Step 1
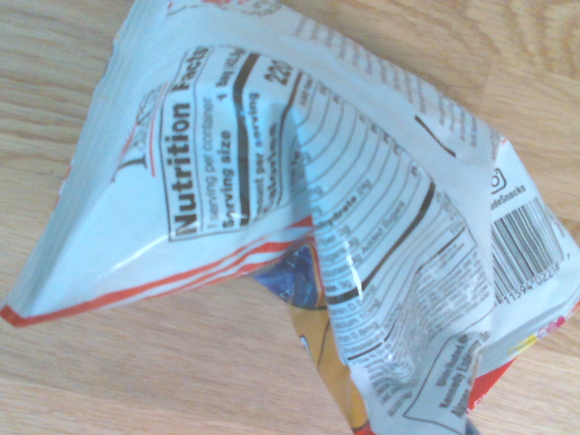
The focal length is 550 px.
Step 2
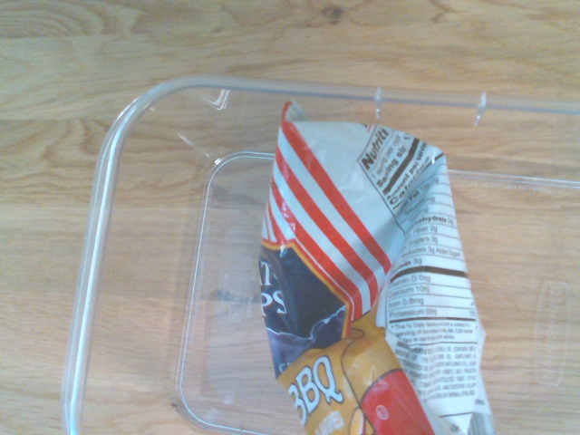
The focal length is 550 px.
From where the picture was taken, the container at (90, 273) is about 32cm away.
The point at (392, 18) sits 30cm from the camera.
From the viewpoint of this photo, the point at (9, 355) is 33cm away.
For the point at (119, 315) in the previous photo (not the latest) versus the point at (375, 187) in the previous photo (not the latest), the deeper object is the point at (119, 315) in the previous photo (not the latest).
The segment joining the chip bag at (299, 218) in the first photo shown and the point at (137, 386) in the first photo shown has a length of 10cm.
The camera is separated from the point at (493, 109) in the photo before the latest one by 20cm.
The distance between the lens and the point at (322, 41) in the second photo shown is 31cm.
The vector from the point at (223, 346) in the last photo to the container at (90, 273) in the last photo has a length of 9cm.
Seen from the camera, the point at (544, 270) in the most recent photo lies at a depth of 28cm.
